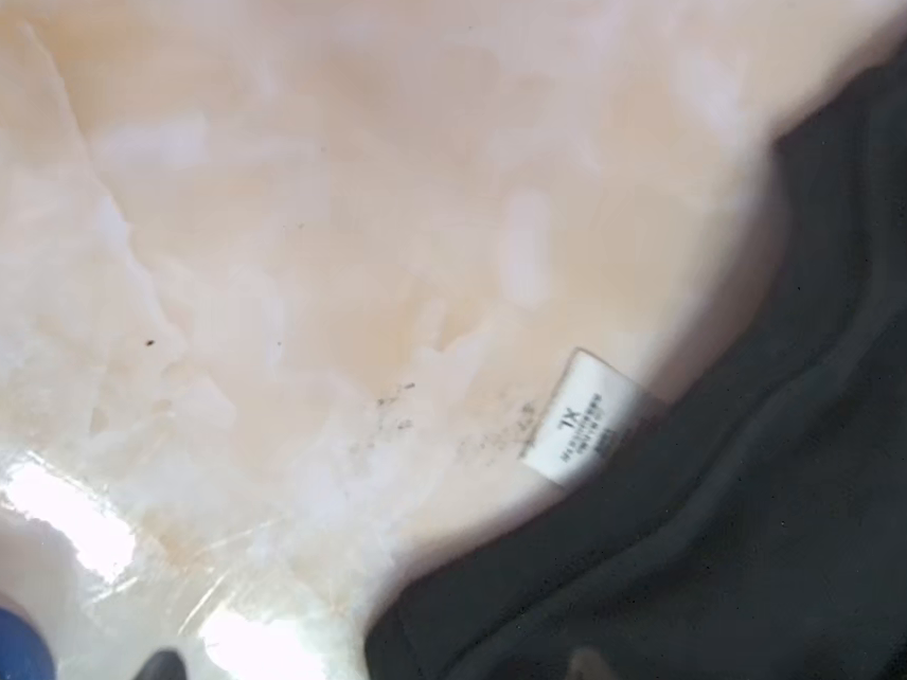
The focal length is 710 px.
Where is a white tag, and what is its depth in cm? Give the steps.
Location: (585, 418)
Opposite edges: (543, 477), (617, 370)
Size in the image = sqrt((617 - 543)^2 + (477 - 370)^2) = 130 px
True size ≈ 3.1 cm
Distance = focal length * true size / size in the image = 710 * 3.1 / 130 = 16.9 cm
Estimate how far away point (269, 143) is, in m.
0.161
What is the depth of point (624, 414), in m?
0.180
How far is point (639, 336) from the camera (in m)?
0.177
